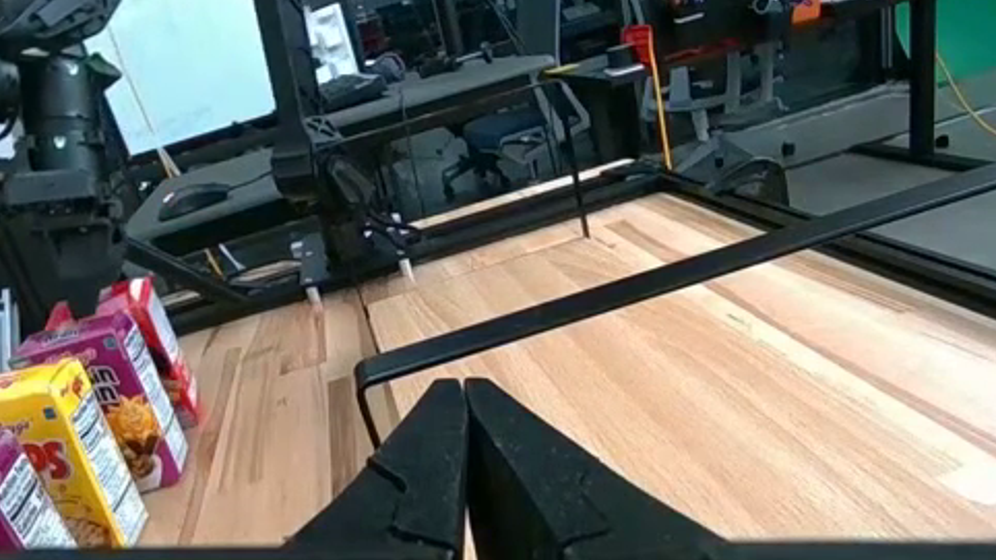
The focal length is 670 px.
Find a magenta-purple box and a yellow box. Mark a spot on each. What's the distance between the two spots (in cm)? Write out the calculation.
Magenta-purple box: pixel (100, 339), depth ~ 42.8 cm
Yellow box: pixel (36, 401), depth ~ 36.2 cm
Difference across the image ~ 2.9 cm
Depth difference = 42.8 - 36.2 = 6.6 cm
Distance = sqrt(difference across the image**2 + depth difference**2) = sqrt(2.9**2 + 6.6**2) = 7.2 cm
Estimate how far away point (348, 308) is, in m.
0.69
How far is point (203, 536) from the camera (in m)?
0.41
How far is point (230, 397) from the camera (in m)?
0.58
